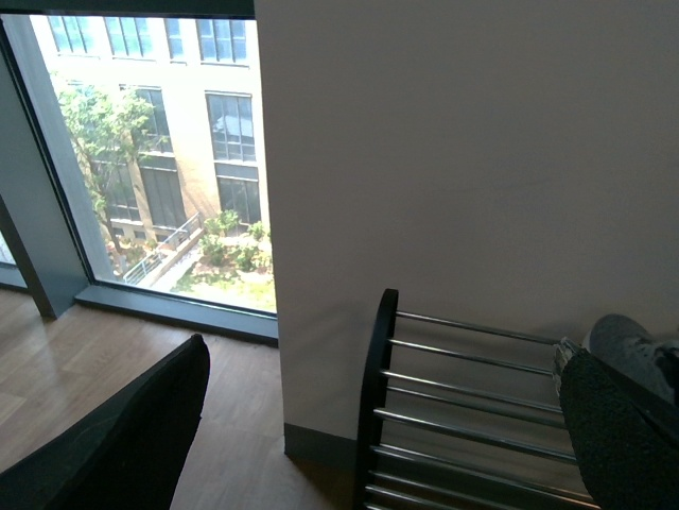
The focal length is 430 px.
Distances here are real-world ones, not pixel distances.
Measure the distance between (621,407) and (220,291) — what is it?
1301mm

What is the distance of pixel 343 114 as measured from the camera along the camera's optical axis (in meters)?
0.50

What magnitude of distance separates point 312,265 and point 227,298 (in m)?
0.76

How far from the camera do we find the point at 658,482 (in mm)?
70

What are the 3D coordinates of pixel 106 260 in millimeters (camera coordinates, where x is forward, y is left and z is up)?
(1377, 761, 1)

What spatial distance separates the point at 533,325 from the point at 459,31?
0.39 m

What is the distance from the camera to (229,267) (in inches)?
48.78

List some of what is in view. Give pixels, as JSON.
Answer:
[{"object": "bright window", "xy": [160, 160]}]

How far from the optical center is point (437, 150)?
1.631 feet

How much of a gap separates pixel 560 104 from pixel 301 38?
11.37 inches

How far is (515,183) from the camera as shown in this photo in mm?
498

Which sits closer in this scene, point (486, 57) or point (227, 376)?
point (486, 57)

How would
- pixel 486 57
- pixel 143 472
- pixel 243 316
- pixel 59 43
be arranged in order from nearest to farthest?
pixel 143 472 → pixel 486 57 → pixel 59 43 → pixel 243 316

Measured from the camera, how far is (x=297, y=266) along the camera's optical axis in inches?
25.03

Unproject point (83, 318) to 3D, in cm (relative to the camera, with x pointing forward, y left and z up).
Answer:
(131.8, 80.2, -17.9)

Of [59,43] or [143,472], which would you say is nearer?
[143,472]

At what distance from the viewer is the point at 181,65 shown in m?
0.93

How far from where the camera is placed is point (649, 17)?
391 mm
